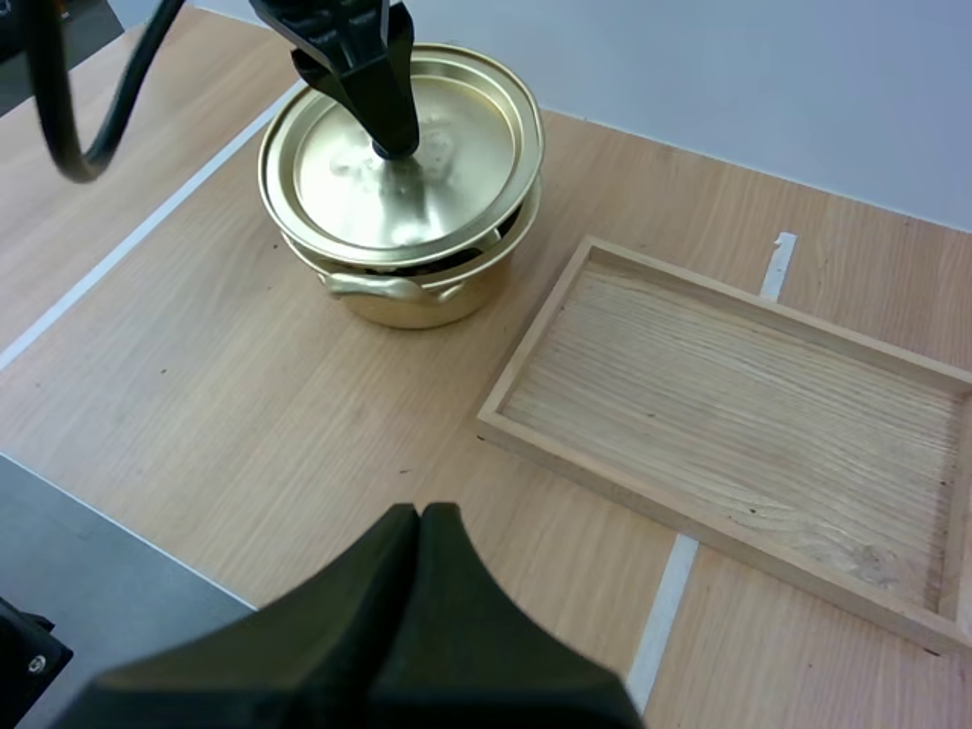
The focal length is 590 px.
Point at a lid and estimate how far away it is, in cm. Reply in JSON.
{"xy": [359, 208], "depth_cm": 33.5}
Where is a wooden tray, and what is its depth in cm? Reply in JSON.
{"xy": [801, 444], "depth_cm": 34.2}
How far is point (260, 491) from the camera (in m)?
0.343
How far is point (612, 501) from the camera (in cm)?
33.4
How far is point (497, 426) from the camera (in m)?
0.335
